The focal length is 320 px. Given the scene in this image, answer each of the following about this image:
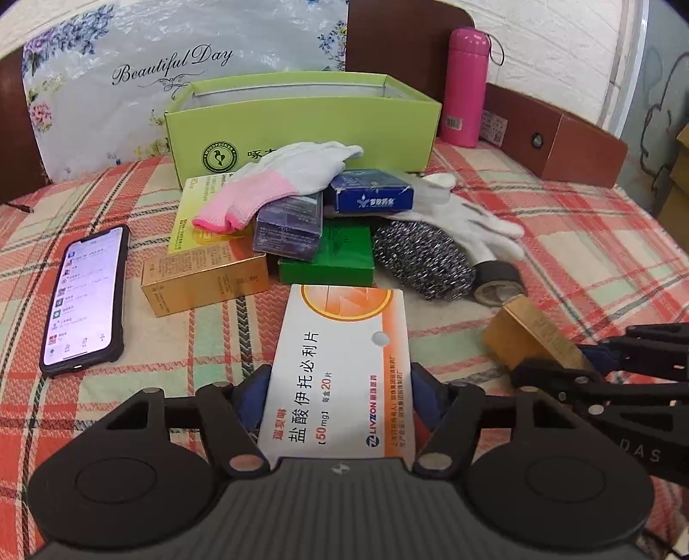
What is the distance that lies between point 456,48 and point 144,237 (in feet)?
1.55

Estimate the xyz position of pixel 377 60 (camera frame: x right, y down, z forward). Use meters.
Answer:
(0.055, -0.336, 0.377)

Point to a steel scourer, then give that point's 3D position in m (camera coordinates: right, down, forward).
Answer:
(422, 263), at (0.054, -0.018, 0.206)

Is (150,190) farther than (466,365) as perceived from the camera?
Yes

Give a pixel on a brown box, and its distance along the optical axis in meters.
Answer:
[556,134], 0.339 meters

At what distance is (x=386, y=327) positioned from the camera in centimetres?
16.3

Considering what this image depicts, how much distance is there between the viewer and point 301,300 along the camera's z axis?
17.4 cm

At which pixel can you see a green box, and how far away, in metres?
(327,259), 0.207 metres

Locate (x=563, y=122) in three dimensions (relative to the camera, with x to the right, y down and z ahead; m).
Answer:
(0.317, -0.239, 0.324)

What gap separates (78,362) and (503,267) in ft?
0.98

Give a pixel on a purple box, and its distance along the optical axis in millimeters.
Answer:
(289, 228), 181 millimeters

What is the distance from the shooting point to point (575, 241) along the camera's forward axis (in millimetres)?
301

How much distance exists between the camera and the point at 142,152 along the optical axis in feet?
1.23

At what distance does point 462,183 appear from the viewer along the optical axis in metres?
0.35

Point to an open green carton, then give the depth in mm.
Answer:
(302, 121), 273 mm

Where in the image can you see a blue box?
(370,190)

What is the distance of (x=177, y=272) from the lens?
17.6cm

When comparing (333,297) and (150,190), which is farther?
(150,190)

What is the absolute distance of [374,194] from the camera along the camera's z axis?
8.42 inches

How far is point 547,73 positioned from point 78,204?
32.77 inches

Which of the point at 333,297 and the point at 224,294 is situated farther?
the point at 224,294

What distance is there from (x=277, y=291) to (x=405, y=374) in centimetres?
10.6

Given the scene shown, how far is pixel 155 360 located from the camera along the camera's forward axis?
16.5 centimetres
